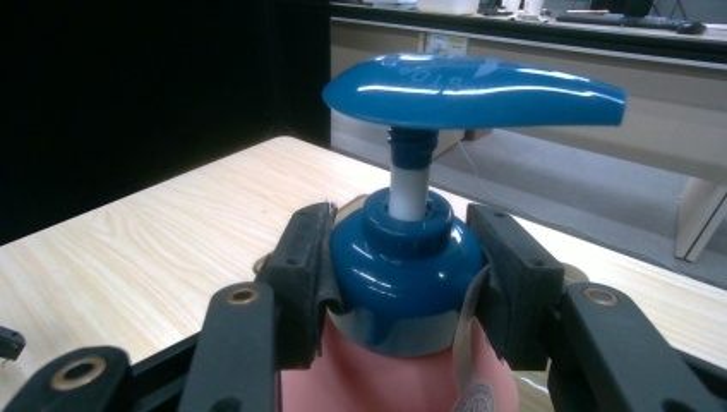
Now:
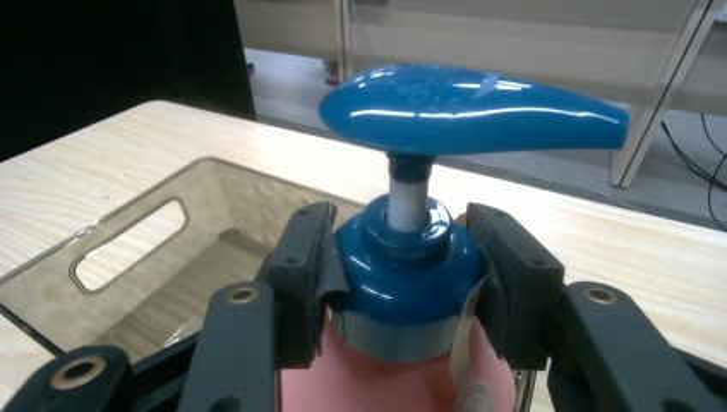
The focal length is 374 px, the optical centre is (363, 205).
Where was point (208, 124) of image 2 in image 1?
[330, 161]
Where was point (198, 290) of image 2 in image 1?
hidden
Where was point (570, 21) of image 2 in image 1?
[643, 94]
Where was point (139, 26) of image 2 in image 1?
[252, 65]
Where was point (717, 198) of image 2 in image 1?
out of view
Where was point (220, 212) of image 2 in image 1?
hidden
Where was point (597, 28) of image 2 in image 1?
[671, 103]
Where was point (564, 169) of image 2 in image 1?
[625, 234]
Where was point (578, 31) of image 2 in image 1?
[651, 105]
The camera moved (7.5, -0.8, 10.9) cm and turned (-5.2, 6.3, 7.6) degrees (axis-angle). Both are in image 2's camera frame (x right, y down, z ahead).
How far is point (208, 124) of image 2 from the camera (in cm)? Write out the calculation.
Match in image 1: (330, 161)
Lens distortion: small
Without the rotation = (330, 161) rotated by (5.2, -6.3, -7.6) degrees = (279, 133)
Parallax in x = 279 - 208 = 71 px
Pixels from centre = 279 - 363 = -84 px
Depth = (focal length * move right - pixels from centre * move ahead) / parallax = (374 * 7.5 - (-84) * 10.9) / 71 = (2805 - (-915.6)) / 71 = 3720.6 / 71 = 52.4 cm
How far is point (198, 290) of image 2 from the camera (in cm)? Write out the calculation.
Match in image 1: hidden, so can't triangulate
Depth ≈ 28.6 cm
